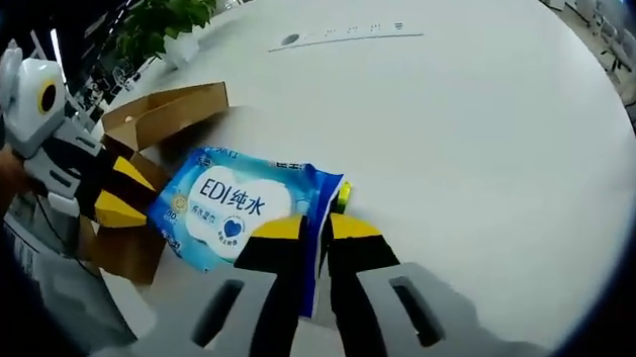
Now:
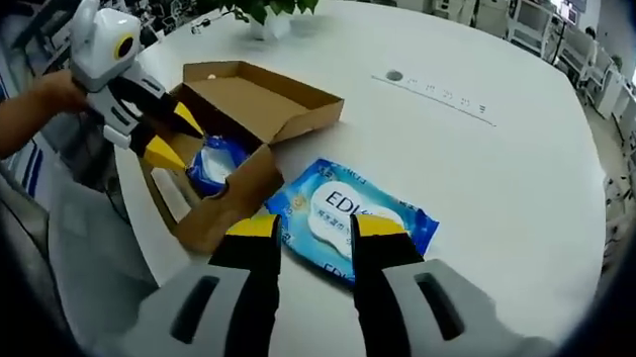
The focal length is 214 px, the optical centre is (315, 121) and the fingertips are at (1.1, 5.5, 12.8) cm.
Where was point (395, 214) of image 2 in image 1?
[277, 183]
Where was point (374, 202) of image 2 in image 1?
[251, 176]
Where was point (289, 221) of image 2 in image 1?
[175, 227]
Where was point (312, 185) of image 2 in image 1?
[191, 179]
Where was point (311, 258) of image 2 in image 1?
[196, 265]
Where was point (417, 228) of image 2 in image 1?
[311, 190]
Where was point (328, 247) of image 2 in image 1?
[204, 247]
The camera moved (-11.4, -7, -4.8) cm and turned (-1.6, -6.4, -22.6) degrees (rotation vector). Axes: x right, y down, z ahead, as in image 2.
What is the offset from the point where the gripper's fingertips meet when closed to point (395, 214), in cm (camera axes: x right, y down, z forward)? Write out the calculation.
Match in image 1: (277, 183)
Lens distortion: too large to triangulate
Depth by eye: about 20.5 cm
Right of the camera: about 8.7 cm
Down from the camera: about 10.1 cm
Offset = (right, down, depth) - fingertips = (8.7, 10.1, 20.5) - (1.1, 5.5, 12.8) = (7.6, 4.6, 7.7) cm
Is that point where the fingertips would close? no
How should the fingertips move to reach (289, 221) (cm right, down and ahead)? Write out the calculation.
Match in image 1: (175, 227)
Lens distortion: too large to triangulate
Depth by eye: about 21.5 cm
Right of the camera: about -2.8 cm
Down from the camera: about 11.0 cm
Offset = (right, down, depth) - fingertips = (-2.8, 11.0, 21.5) - (1.1, 5.5, 12.8) = (-3.9, 5.5, 8.7) cm
Is that point where the fingertips would close? no
